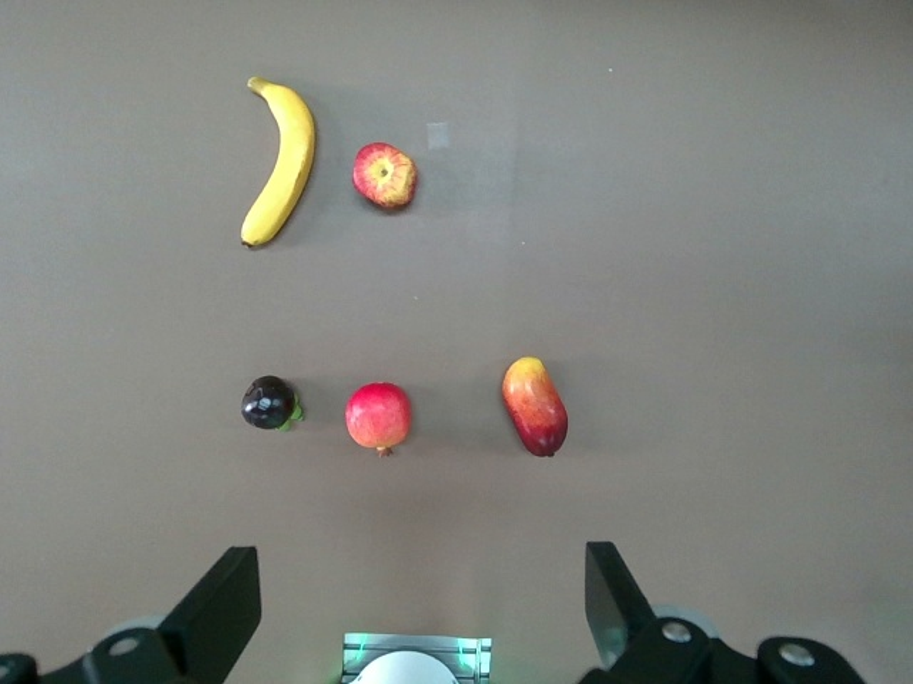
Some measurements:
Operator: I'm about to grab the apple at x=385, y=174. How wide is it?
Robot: 7.0 cm
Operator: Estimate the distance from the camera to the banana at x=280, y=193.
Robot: 62.1 cm
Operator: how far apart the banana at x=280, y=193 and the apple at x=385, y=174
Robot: 12.6 cm
